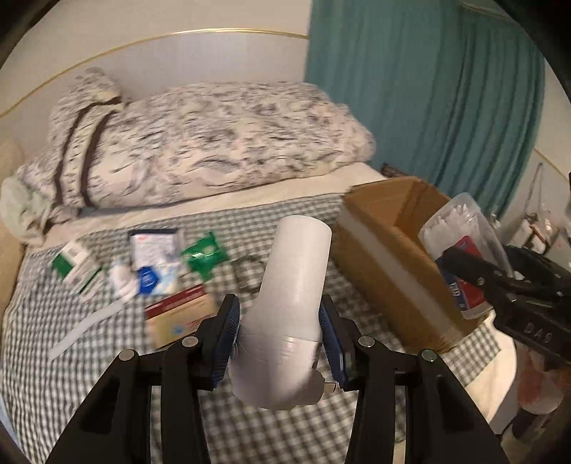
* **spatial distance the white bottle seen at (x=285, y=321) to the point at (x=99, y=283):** 41.9 cm
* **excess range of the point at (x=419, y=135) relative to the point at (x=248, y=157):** 97.5 cm
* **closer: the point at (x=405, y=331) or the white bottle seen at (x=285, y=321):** the white bottle seen at (x=285, y=321)
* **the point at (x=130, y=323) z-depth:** 28.3 cm
